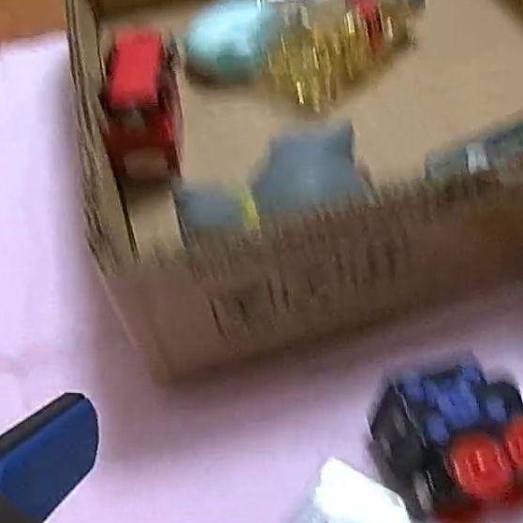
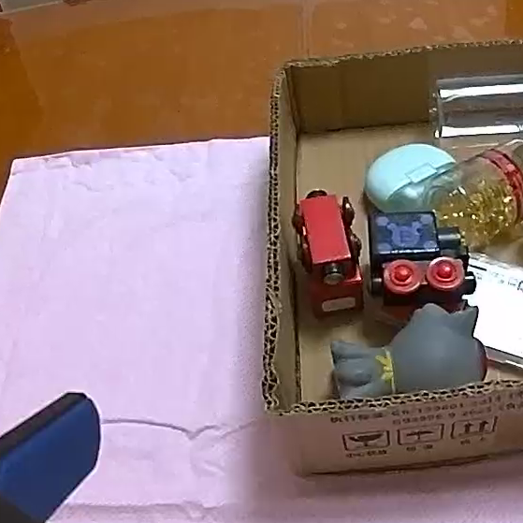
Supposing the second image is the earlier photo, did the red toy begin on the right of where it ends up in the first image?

Yes.

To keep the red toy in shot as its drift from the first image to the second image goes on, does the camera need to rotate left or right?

Right.

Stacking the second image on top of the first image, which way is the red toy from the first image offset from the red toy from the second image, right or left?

Left.

